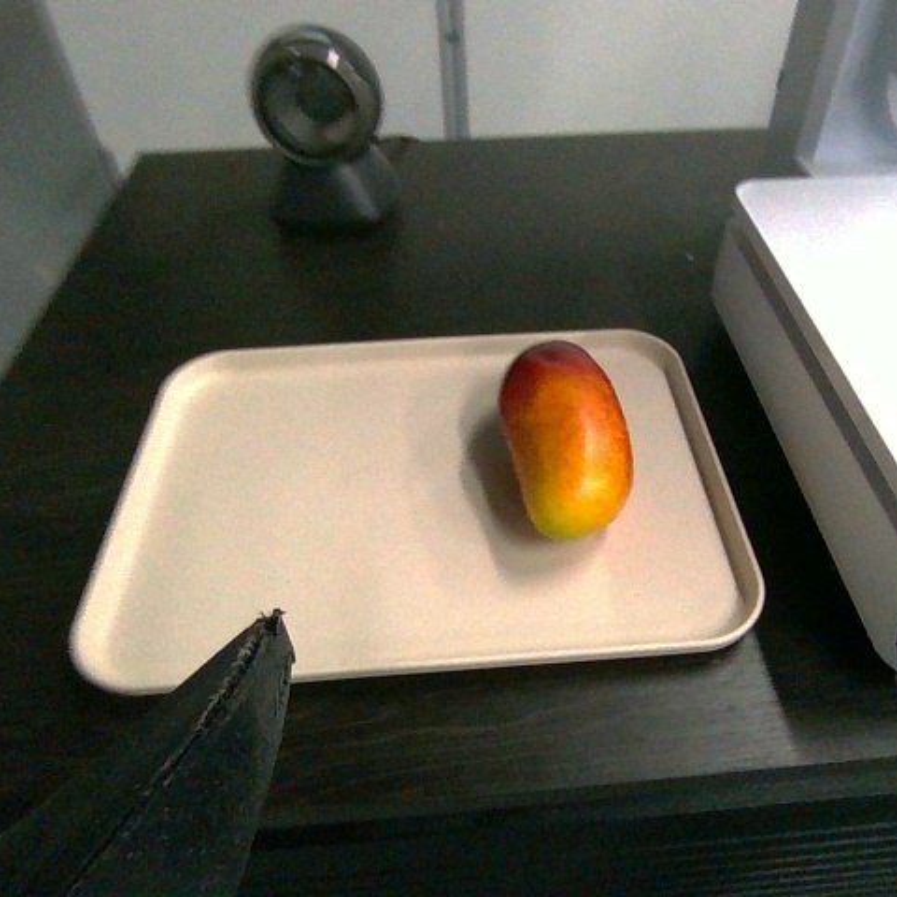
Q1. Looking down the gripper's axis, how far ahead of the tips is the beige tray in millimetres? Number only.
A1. 259

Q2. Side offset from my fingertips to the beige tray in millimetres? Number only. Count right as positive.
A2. -110

